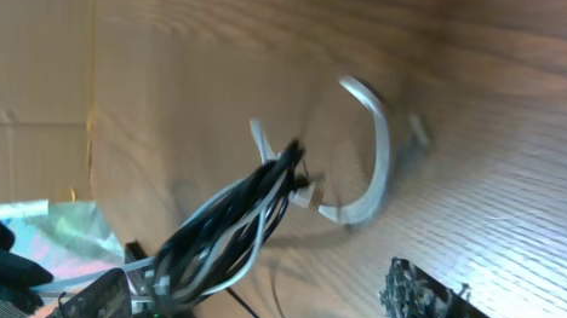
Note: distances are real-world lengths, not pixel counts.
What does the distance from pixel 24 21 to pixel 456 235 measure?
35.82 inches

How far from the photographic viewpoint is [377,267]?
0.286 meters

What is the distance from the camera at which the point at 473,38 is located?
0.735ft

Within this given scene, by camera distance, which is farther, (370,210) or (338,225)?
(338,225)

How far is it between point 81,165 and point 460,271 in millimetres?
953

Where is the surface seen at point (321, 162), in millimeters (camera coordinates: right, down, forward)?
(30, 3, 322)

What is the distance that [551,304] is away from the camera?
0.667 ft

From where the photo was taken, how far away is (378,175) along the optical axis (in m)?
0.280

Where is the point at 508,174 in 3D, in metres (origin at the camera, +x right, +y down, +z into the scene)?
(0.117, 0.008, 0.215)

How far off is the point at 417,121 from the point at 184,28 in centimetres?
35.5

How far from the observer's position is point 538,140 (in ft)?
0.668

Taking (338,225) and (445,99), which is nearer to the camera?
(445,99)

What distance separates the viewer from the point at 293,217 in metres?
0.353

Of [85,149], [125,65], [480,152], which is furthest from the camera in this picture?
[85,149]

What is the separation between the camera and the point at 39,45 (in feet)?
2.669

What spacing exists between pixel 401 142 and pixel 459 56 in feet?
0.202

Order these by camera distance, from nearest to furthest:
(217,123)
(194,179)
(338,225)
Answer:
(338,225), (217,123), (194,179)

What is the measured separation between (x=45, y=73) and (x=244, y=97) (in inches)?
26.42

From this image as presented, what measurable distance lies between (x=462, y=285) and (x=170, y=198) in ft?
1.416

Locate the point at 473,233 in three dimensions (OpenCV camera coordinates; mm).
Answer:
(107, 43, 232)

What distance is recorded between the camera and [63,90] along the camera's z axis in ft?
2.873

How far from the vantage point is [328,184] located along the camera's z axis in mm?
317

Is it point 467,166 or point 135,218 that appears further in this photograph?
point 135,218
